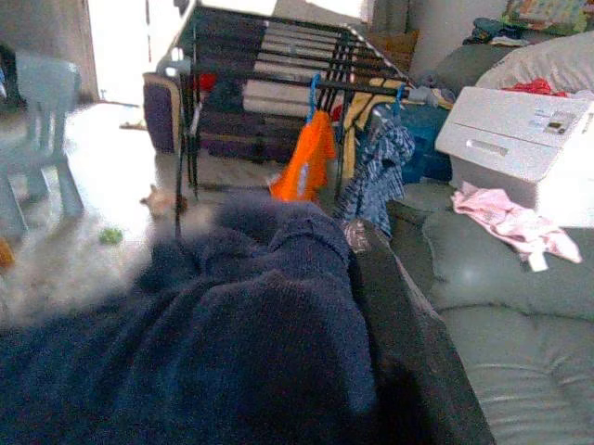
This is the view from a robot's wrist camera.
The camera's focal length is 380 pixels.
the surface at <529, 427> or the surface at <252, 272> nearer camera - the surface at <252, 272>
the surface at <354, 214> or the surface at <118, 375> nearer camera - the surface at <118, 375>
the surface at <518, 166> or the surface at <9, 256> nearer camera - the surface at <518, 166>
